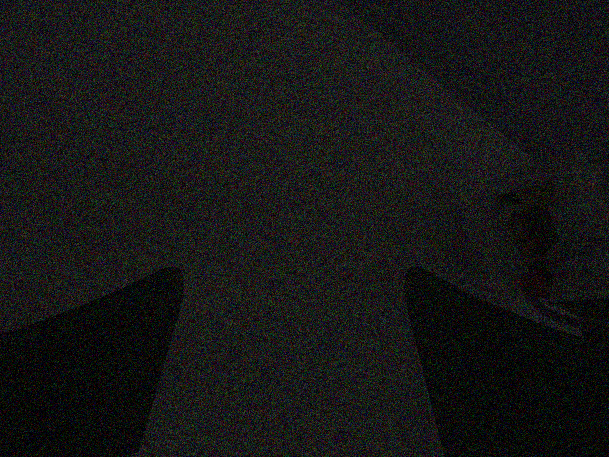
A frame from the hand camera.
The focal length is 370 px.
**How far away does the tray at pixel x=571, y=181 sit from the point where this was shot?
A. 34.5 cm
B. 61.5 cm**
A

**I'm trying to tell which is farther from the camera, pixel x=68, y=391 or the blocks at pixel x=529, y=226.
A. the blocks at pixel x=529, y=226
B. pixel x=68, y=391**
A

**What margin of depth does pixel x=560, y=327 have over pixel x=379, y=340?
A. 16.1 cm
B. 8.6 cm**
A

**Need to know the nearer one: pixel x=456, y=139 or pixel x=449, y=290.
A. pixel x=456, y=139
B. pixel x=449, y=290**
B

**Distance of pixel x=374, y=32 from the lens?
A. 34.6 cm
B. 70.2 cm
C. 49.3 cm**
C

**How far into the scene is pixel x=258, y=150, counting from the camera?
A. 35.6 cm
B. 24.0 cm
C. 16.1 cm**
A

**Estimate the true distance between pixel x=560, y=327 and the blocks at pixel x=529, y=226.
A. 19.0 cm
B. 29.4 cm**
B

